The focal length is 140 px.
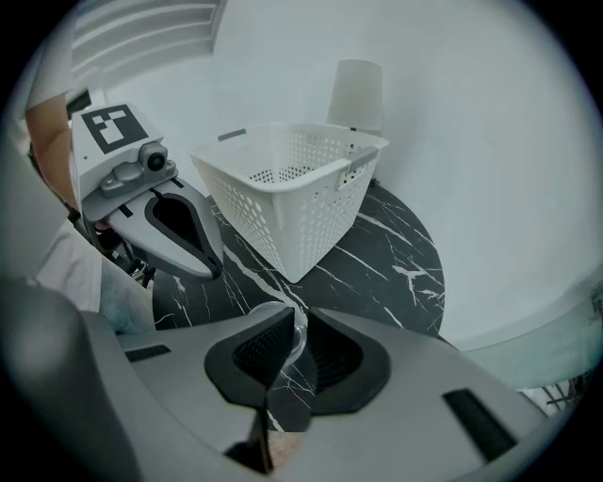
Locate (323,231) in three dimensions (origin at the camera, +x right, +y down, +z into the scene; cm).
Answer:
(3.0, -1.3, 20.5)

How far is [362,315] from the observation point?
23.1cm

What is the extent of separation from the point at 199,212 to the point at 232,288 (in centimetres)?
19.9

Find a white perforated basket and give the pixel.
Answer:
[301,187]

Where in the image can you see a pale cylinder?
[357,94]

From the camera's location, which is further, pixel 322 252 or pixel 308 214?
pixel 322 252

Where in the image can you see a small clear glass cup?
(299, 329)

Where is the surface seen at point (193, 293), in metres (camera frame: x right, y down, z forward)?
(-0.238, 0.116, 0.256)

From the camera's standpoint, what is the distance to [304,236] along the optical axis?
16.9 centimetres

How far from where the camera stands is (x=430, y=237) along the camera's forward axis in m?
0.333

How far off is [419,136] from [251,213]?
0.528 meters

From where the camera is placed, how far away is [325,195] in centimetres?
14.4

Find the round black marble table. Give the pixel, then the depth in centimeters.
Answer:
[395, 254], 30.6 centimeters

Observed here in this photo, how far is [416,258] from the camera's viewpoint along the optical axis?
11.67 inches

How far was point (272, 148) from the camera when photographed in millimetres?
397

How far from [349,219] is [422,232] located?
26.6 cm

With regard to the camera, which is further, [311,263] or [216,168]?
[311,263]

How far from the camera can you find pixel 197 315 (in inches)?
8.97

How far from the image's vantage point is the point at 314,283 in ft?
0.895

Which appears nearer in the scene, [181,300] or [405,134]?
[181,300]

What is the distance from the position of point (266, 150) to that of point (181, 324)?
50.2cm
